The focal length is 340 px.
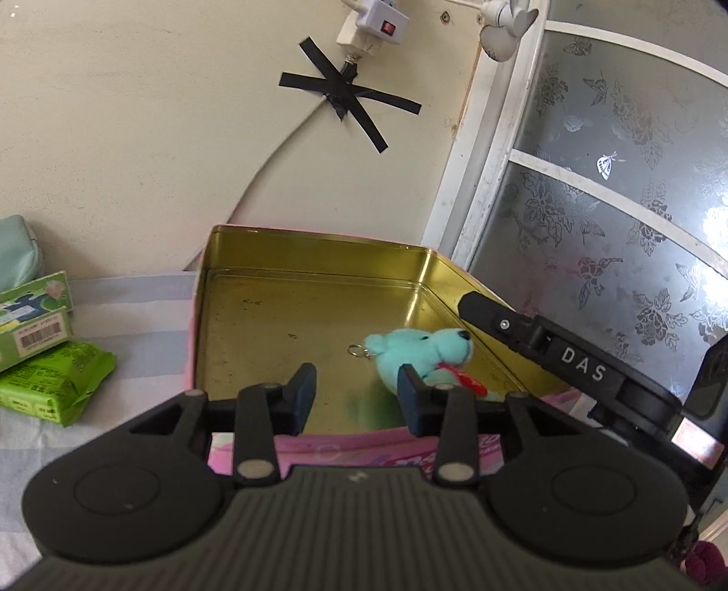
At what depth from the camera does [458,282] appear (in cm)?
42.5

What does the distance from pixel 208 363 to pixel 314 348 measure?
102 millimetres

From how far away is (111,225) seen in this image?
12.17 inches

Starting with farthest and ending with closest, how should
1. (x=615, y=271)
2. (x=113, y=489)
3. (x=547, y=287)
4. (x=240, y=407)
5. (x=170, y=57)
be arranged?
(x=547, y=287)
(x=615, y=271)
(x=170, y=57)
(x=240, y=407)
(x=113, y=489)

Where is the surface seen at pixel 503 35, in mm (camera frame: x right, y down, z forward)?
(179, -313, 296)

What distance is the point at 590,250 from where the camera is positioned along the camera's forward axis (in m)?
0.429

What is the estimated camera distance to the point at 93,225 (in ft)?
0.965

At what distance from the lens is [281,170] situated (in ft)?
1.333

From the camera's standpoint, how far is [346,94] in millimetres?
388

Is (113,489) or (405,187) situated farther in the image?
(405,187)

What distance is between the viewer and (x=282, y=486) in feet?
0.180

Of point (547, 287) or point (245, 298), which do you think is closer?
point (245, 298)

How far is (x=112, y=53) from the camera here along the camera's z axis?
8.30 inches

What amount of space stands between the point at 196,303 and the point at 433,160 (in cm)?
47.1

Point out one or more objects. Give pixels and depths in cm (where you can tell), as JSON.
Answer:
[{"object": "green box", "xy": [32, 313]}, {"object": "patterned window", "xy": [614, 204]}, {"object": "open tin", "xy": [318, 239], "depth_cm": 42.1}, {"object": "pale blue pouch", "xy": [16, 254]}, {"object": "small turquoise plush bear", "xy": [420, 352], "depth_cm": 24.5}]

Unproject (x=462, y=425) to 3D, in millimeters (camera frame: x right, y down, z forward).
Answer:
(27, 33, 77)

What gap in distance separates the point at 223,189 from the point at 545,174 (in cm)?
48.7
